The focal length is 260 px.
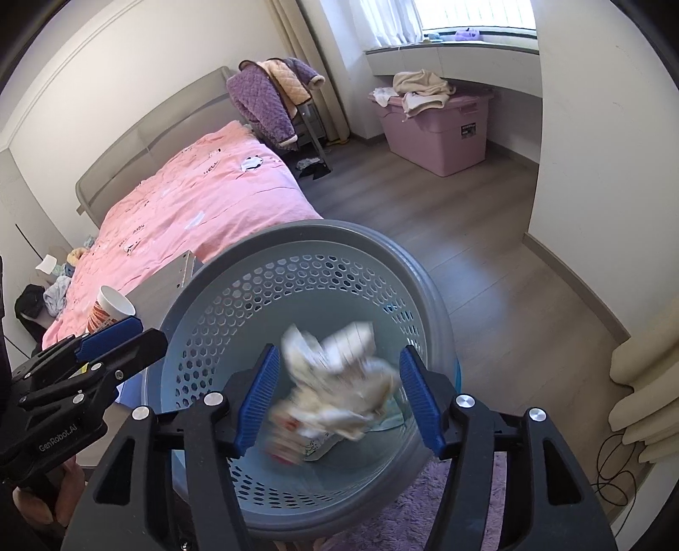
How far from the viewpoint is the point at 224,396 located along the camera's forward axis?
75 millimetres

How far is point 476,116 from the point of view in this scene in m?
1.055

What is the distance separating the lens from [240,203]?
1.986ft

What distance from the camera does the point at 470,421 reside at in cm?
6.4

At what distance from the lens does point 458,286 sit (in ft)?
2.877

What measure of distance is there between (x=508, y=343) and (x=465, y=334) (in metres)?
0.150

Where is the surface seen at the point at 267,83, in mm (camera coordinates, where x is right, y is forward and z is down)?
(-394, 1060, -1086)

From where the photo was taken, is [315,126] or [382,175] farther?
[315,126]

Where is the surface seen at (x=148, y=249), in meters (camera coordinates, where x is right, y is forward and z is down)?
(-0.631, 0.686, -0.116)

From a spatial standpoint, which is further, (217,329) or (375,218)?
(375,218)

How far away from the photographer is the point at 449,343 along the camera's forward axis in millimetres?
136

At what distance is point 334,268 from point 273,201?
15.59 inches

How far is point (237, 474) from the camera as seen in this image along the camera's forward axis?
181 millimetres

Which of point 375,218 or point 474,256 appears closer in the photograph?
point 474,256

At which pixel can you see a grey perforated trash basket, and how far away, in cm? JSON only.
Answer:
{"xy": [203, 276], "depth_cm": 24.6}

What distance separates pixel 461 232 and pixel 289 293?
3.172 ft

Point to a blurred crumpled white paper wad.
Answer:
[335, 381]

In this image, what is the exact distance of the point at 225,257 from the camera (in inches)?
9.92

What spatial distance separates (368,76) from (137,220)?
1790mm
